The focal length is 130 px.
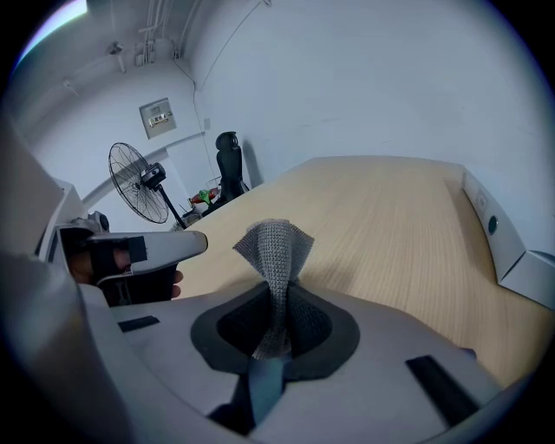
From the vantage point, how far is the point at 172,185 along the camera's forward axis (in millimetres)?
1659

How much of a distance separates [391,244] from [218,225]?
382mm

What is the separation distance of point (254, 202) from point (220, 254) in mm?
213

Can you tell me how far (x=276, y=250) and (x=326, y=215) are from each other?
17.8 centimetres

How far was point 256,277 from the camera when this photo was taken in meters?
0.17

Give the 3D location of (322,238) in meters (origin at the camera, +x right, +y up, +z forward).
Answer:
(0.070, -0.032, 0.201)

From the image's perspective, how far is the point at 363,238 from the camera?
17.2cm

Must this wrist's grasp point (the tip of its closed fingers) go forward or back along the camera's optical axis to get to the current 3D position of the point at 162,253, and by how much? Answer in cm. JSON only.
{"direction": "back", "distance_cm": 2.2}

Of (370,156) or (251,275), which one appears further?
(370,156)

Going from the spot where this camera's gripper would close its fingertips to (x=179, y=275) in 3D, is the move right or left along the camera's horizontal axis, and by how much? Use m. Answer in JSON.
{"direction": "left", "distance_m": 0.103}

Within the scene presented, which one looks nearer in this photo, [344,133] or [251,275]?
[251,275]

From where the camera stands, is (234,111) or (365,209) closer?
(365,209)

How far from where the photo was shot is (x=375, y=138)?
501 millimetres

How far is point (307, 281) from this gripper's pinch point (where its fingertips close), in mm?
63

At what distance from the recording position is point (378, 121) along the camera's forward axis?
1.464 feet

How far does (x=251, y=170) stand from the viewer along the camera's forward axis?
148.6 centimetres

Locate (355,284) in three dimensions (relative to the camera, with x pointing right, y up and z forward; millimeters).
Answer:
(85, -74, 125)

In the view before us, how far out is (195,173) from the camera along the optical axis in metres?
1.82

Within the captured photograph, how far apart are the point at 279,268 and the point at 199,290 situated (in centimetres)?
16.3

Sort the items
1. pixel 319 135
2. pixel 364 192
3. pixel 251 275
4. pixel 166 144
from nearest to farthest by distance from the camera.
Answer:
pixel 251 275 → pixel 364 192 → pixel 319 135 → pixel 166 144

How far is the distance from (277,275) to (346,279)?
0.09 metres

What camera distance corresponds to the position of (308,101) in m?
0.63

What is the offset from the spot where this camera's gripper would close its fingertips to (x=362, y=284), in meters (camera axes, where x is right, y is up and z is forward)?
(0.100, -0.020, 0.015)

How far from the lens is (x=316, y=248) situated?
18.7cm

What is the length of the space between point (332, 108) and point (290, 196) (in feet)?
2.05

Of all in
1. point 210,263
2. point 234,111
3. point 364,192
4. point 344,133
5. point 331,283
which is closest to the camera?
point 331,283

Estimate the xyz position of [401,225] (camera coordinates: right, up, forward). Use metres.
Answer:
(0.195, -0.012, 0.164)
